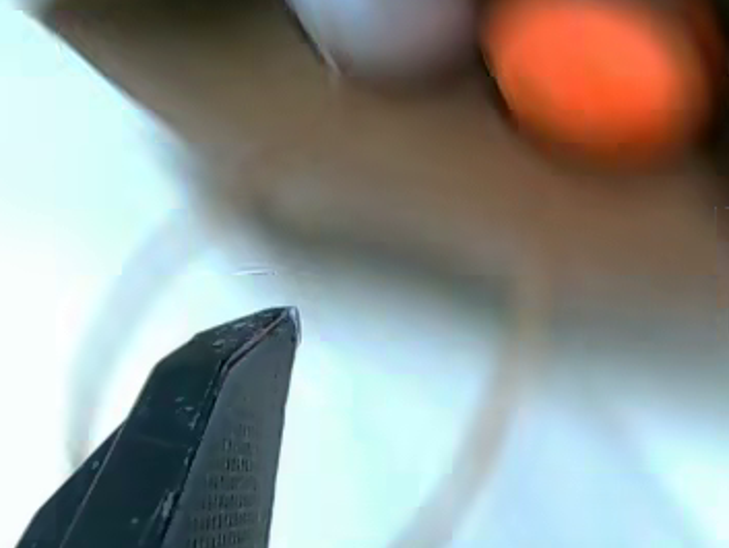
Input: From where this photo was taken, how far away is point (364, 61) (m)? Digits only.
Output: 0.235
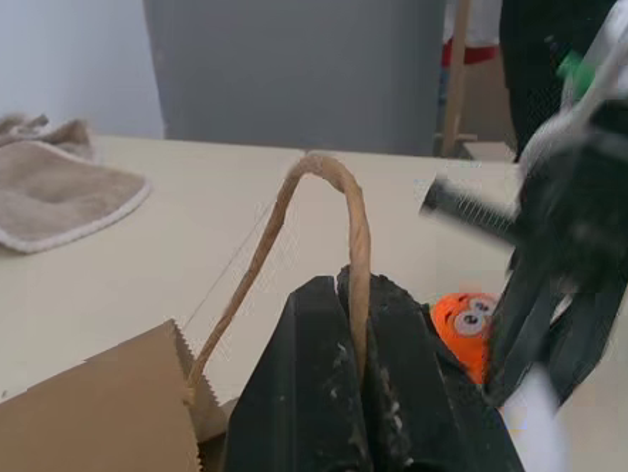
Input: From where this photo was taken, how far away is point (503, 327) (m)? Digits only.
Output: 0.168
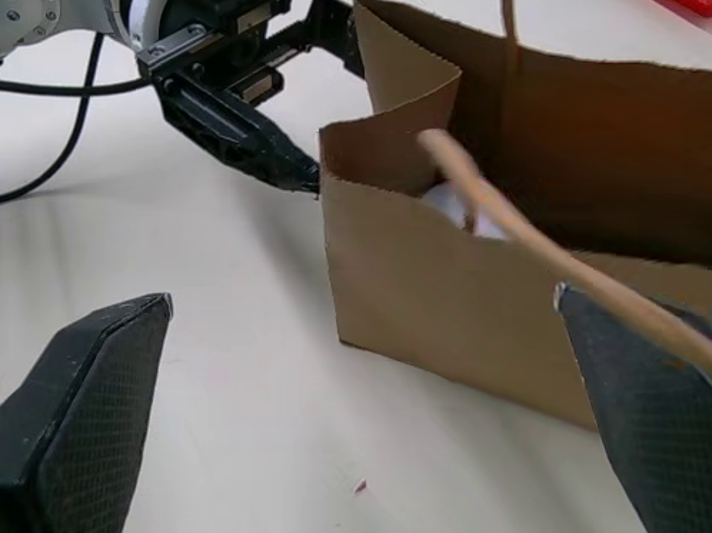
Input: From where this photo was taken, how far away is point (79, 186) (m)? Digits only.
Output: 0.358
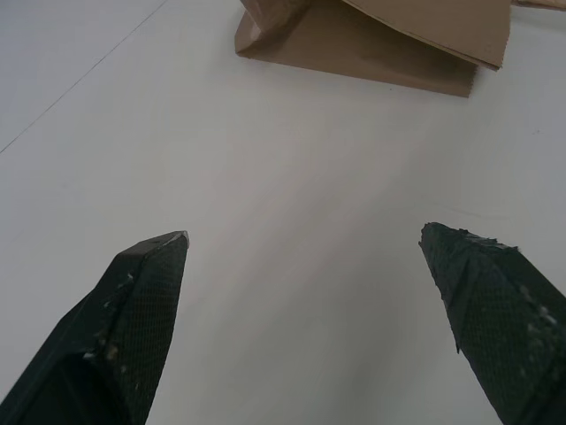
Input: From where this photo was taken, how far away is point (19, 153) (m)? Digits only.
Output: 0.264
